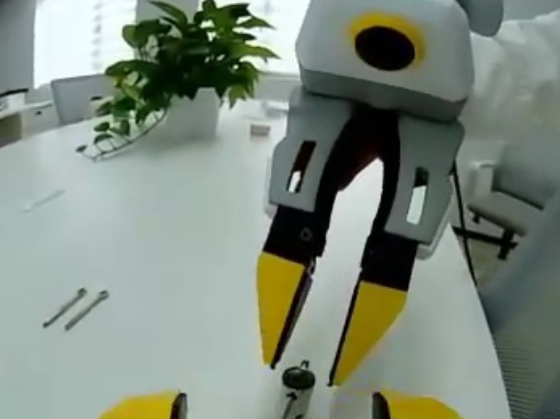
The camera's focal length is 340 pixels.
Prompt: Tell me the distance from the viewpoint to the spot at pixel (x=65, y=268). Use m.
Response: roughly 0.278 m

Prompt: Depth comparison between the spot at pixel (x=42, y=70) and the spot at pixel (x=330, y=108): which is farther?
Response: the spot at pixel (x=42, y=70)

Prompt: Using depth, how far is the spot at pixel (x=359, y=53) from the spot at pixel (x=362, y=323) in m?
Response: roughly 0.105 m

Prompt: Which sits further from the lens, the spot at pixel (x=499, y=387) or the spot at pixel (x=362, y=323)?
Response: the spot at pixel (x=499, y=387)

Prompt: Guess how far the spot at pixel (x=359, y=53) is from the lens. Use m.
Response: roughly 0.117 m

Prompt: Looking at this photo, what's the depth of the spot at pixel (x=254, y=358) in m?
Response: roughly 0.208 m

